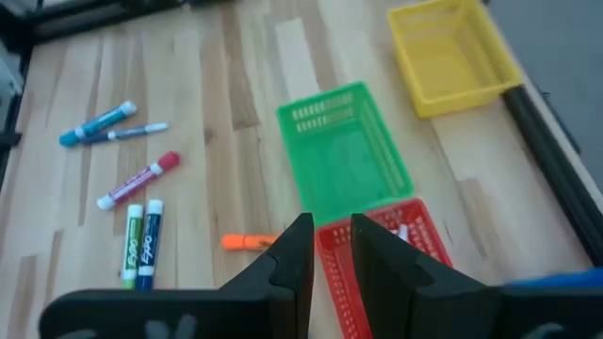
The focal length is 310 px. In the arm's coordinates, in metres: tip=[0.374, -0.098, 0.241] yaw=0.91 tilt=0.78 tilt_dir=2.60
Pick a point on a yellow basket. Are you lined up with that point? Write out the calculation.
Yellow basket: pixel (452, 55)
Going straight down, the gripper lands at: (339, 277)
Offset right in the picture ≈ 0.172 m
Offset up in the picture ≈ 0.296 m
Picture right, in the arm's axes = (cos(yaw), sin(yaw)) = (cos(0.91), sin(0.91)) = (0.614, 0.790)
Picture up, in the arm's axes = (-sin(yaw), cos(yaw)) = (-0.790, 0.614)
Move = offset right · picture right + offset up · picture up = 0.172 · (0.614, 0.790) + 0.296 · (-0.790, 0.614) = (-0.128, 0.318) m
Target = tip + move = (0.374, -0.098) + (-0.128, 0.318) = (0.246, 0.220) m
Length of the move = √((-0.128)² + 0.318²) = 0.343 m
Lined up (within 0.02 m)? 0.343 ≥ 0.02, so no
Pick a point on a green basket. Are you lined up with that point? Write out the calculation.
Green basket: pixel (344, 157)
Going straight down, the gripper lands at: (339, 277)
Offset right in the picture ≈ 0.013 m
Offset up in the picture ≈ 0.148 m
Picture right, in the arm's axes = (cos(yaw), sin(yaw)) = (cos(0.91), sin(0.91)) = (0.614, 0.790)
Picture up, in the arm's axes = (-sin(yaw), cos(yaw)) = (-0.790, 0.614)
Move = offset right · picture right + offset up · picture up = 0.013 · (0.614, 0.790) + 0.148 · (-0.790, 0.614) = (-0.109, 0.101) m
Target = tip + move = (0.374, -0.098) + (-0.109, 0.101) = (0.265, 0.003) m
Length of the move = √((-0.109)² + 0.101²) = 0.149 m
Lined up (within 0.02 m)? 0.149 ≥ 0.02, so no
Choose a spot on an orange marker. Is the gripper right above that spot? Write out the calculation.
Orange marker: pixel (247, 242)
Going straight down, the gripper lands at: (339, 277)
Offset right in the picture ≈ -0.105 m
Offset up in the picture ≈ 0.041 m
Picture right, in the arm's axes = (cos(yaw), sin(yaw)) = (cos(0.91), sin(0.91)) = (0.614, 0.790)
Picture up, in the arm's axes = (-sin(yaw), cos(yaw)) = (-0.790, 0.614)
Move = offset right · picture right + offset up · picture up = -0.105 · (0.614, 0.790) + 0.041 · (-0.790, 0.614) = (-0.097, -0.058) m
Target = tip + move = (0.374, -0.098) + (-0.097, -0.058) = (0.277, -0.156) m
Length of the move = √((-0.097)² + (-0.058)²) = 0.113 m
Lined up (within 0.02 m)? 0.113 ≥ 0.02, so no
